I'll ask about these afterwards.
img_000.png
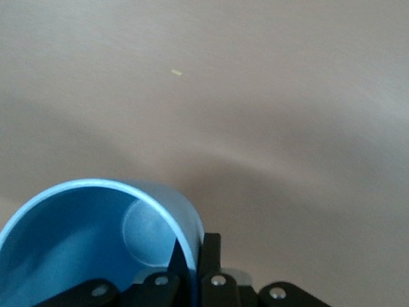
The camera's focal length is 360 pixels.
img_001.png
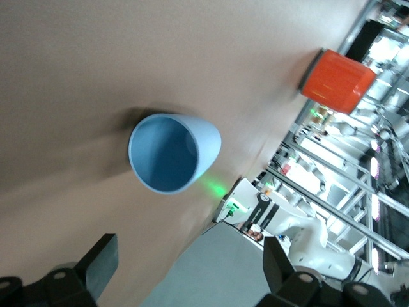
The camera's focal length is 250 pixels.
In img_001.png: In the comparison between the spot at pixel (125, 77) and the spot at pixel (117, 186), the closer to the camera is the spot at pixel (125, 77).
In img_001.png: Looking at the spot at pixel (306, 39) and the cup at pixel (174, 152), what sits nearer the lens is the cup at pixel (174, 152).
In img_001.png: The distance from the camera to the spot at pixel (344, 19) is 965 mm.
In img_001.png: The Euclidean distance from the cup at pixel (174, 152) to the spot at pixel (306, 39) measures 542 mm.
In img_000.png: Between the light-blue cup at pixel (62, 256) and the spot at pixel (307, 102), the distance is 194 mm.
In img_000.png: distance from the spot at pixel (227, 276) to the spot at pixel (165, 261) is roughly 127 mm
